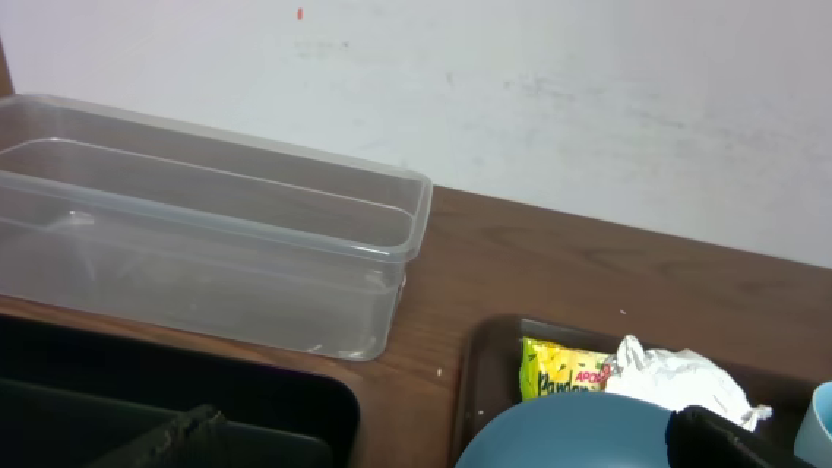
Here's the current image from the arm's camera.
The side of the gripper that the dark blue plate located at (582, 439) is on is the right.
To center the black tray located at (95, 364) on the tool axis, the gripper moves 19 centimeters to the left and 9 centimeters down.
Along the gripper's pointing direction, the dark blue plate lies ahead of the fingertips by 14 centimeters.
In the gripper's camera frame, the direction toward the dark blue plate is down.
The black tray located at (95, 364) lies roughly 25 centimeters from the fingertips.
